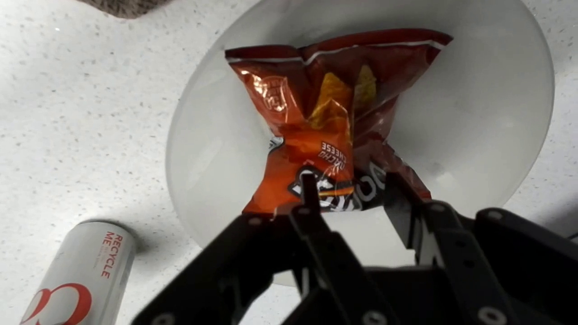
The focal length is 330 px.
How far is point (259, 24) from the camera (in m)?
0.20
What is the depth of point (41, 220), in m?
0.27
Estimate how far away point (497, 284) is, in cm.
8.1
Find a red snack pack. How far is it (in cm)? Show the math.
Pixel: (326, 86)
Edge pixels: (337, 37), (356, 209)
Size in pixels = sqrt((356 - 337)**2 + (209 - 37)**2) = 173 px
Actual size ~ 9.0 cm
Distance = focal length * actual size / size in pixels = 330 * 9.0 / 173 = 17.2 cm
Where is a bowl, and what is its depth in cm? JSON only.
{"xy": [468, 134], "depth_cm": 25.1}
